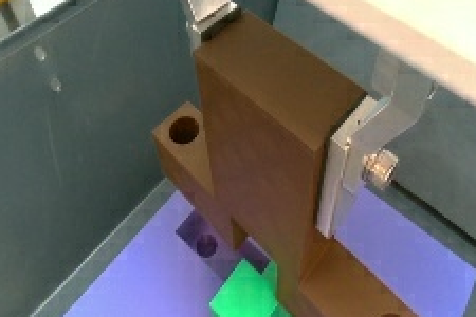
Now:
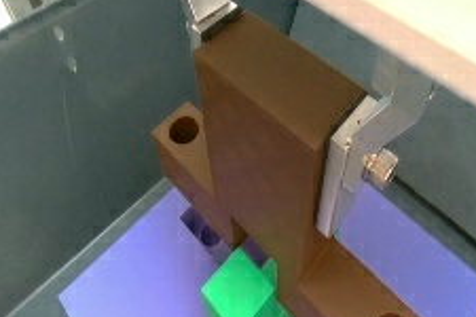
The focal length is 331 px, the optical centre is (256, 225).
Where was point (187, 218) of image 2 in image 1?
[182, 231]
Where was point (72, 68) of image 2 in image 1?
[56, 88]
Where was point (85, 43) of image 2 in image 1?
[68, 61]
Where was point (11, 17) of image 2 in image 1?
out of view
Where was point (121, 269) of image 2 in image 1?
[119, 289]
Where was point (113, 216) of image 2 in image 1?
[103, 234]
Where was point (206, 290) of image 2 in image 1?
[213, 305]
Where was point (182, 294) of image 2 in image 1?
[184, 309]
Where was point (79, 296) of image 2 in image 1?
out of view
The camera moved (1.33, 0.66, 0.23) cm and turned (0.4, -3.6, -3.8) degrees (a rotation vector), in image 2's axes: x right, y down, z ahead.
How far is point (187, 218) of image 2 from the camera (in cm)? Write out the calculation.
In image 1: (182, 231)
Lens distortion: small
Without the rotation = (182, 231) rotated by (-0.4, 3.6, 3.8) degrees = (203, 229)
Shift in x = 203 - 187 = 16 px
Pixels from centre = 203 - 256 = -53 px
Depth = (focal length × move right - pixels from centre × move ahead) / shift = (331 × 1.33 - (-53) × 0.23) / 16 = (440.23 - (-12.19)) / 16 = 452.42 / 16 = 28.3 cm
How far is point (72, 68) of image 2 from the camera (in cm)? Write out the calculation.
In image 1: (56, 88)
Lens distortion: small, but non-square pixels can throw off triangulation
Depth ≈ 27.3 cm
